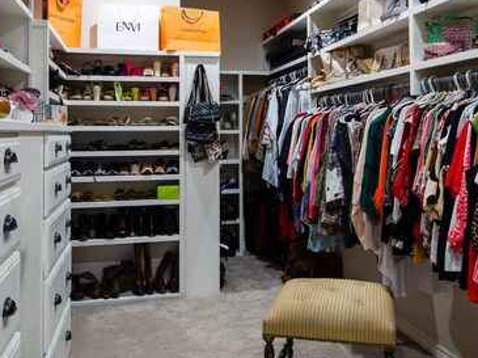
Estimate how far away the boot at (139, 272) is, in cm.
326.7
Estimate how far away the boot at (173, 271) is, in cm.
331.4
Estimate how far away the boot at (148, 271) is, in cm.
329.7
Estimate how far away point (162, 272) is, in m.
3.304
